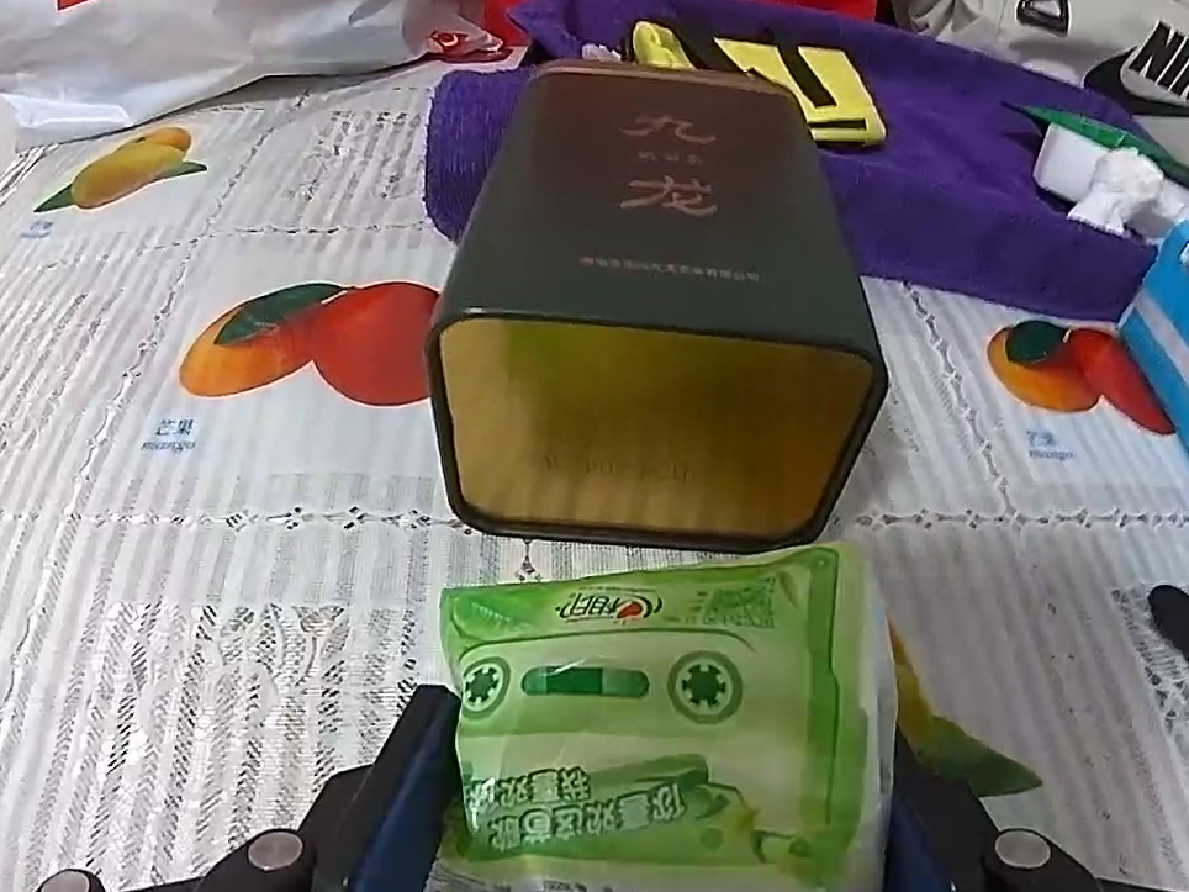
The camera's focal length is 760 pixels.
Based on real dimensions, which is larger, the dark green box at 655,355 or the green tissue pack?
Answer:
dark green box
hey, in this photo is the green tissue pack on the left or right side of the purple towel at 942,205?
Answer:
left
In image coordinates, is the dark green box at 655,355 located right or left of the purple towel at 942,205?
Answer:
left
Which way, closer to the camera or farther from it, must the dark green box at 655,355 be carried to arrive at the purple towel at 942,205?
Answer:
farther
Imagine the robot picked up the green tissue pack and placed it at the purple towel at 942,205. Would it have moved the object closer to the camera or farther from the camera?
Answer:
farther
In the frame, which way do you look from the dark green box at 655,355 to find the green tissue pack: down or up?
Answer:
down
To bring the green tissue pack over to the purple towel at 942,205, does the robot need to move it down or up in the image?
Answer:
up
